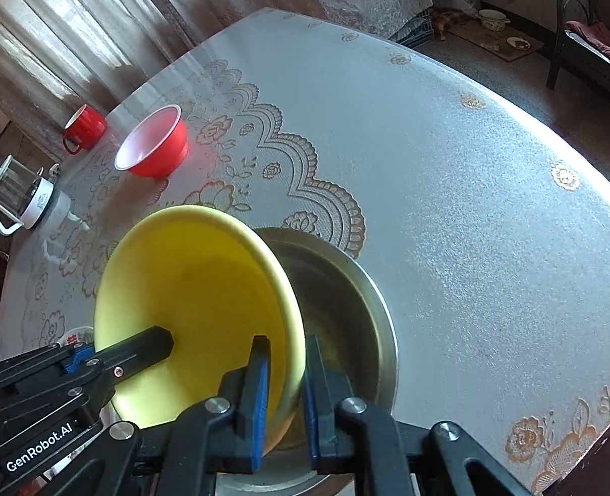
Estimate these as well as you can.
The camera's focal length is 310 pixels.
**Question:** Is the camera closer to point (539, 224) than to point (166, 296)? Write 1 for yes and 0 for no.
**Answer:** 0

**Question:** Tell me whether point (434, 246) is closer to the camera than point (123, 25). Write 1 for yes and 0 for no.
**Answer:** 1

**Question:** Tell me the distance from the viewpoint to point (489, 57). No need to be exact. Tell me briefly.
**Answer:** The image puts point (489, 57) at a depth of 1.38 metres.

